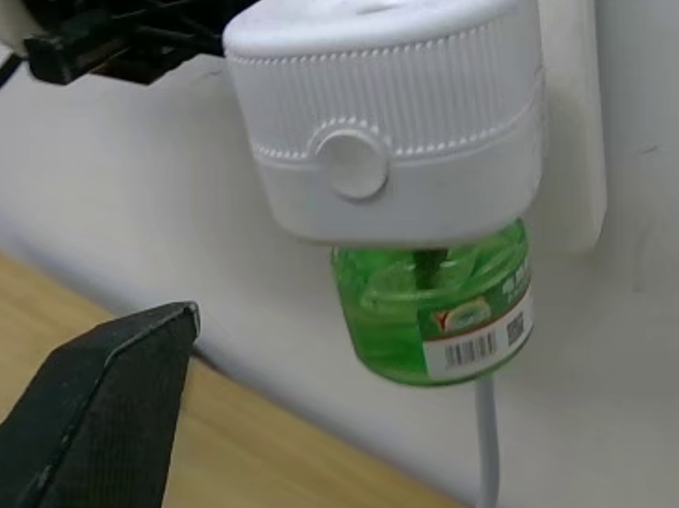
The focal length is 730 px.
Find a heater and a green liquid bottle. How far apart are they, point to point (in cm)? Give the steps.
Heater: pixel (386, 97), depth ≈ 11.8 cm
Green liquid bottle: pixel (435, 301), depth ≈ 15.1 cm
Difference across the image ≈ 3.7 cm
Depth difference = 15.1 − 11.8 = 3.3 cm
Total distance = √(difference across the image² + depth difference²) = √(3.7² + 3.3²) = 5.0 cm
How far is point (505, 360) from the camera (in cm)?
16.5
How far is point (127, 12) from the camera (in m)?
0.195
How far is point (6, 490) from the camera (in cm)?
6.1
